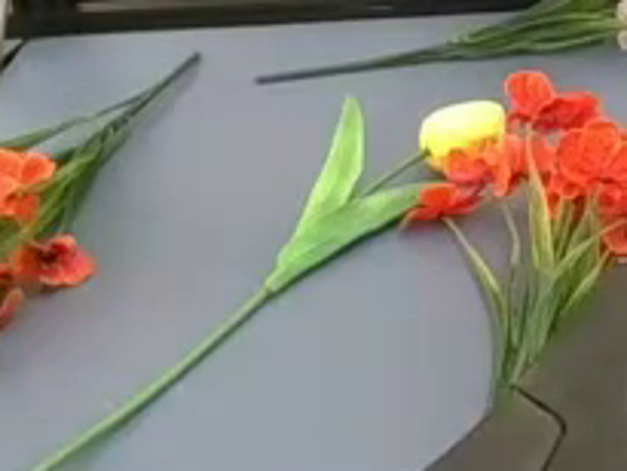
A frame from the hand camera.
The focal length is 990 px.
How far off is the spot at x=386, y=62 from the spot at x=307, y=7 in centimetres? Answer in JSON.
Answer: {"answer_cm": 12.4}
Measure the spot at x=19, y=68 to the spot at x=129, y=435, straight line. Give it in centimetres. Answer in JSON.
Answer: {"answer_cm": 42.8}
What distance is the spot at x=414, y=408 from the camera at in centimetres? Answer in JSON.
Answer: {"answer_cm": 36.3}
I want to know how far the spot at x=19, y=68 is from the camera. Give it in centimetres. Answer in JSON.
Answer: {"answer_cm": 74.2}
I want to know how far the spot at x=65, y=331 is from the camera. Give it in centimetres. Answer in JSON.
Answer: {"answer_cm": 44.6}
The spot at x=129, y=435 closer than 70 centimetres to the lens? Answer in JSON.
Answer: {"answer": true}
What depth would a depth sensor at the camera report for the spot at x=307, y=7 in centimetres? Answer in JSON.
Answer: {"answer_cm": 75.4}
